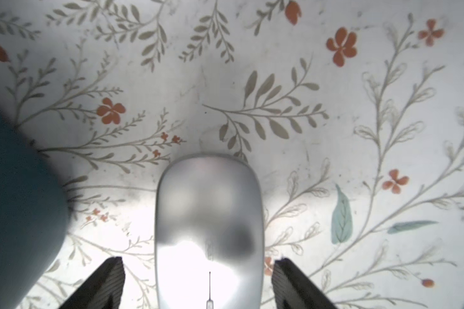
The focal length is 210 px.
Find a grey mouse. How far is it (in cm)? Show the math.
Pixel: (208, 215)
Endpoints: (155, 248), (263, 248)
Span in pixels = 263 - 155 = 108 px
Actual span ≈ 5.5 cm
Depth = focal length * actual span / span in pixels = 210 * 5.5 / 108 = 10.7 cm
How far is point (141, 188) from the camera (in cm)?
12.5
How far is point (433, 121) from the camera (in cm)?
11.6
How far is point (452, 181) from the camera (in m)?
0.122
